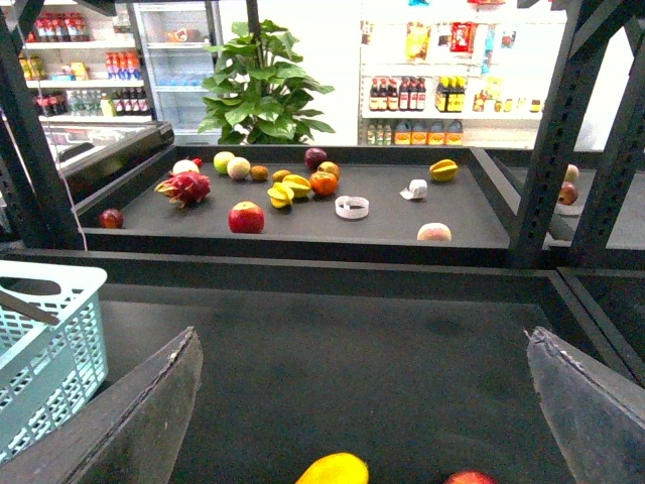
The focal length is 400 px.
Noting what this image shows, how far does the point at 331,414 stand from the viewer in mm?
596

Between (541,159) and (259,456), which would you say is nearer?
(259,456)

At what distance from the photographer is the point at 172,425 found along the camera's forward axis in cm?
8.5

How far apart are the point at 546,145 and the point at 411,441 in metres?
0.532

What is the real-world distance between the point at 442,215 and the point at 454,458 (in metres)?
0.749

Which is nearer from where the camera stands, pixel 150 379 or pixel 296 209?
pixel 150 379

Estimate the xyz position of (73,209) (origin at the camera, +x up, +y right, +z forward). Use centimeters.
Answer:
(8.9, -59.6, 94.8)

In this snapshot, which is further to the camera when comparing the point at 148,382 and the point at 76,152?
the point at 76,152

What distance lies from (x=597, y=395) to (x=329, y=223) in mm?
1071

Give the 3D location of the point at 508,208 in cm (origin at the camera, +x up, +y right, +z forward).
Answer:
(10.3, 49.5, 107.0)

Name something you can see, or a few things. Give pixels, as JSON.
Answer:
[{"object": "mango", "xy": [333, 470]}]

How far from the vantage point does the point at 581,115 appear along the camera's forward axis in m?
0.650

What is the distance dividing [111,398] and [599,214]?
35.60 inches

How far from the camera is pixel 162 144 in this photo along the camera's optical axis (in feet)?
5.274

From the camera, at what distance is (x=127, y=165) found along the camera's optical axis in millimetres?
1377

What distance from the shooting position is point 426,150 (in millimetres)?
1518

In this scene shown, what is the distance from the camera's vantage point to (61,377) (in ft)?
1.710

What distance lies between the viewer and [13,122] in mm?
800
